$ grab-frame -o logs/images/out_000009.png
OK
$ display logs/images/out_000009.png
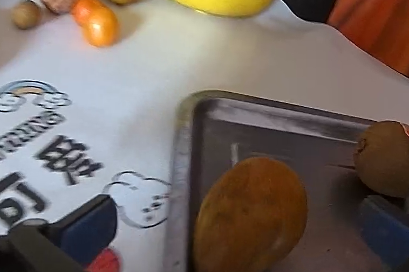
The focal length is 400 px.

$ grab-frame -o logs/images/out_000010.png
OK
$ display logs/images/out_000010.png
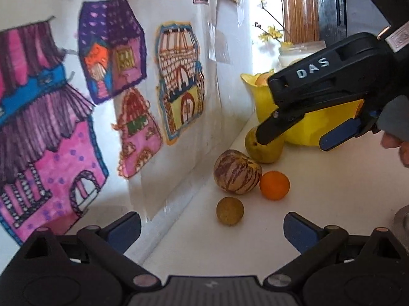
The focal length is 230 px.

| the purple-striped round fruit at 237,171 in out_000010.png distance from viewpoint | 23 centimeters |
